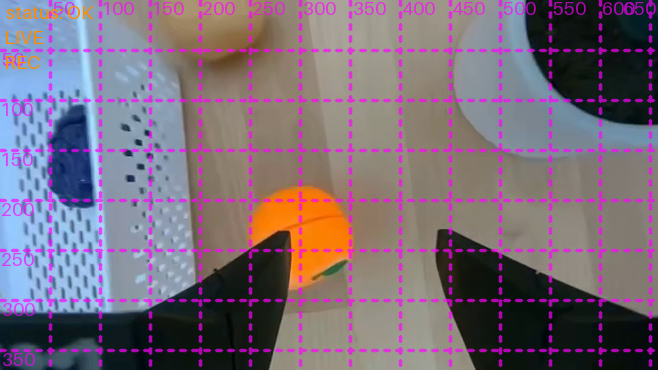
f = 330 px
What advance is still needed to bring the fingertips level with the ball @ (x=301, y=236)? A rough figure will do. Roughly 42 mm.
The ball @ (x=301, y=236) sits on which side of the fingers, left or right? Left.
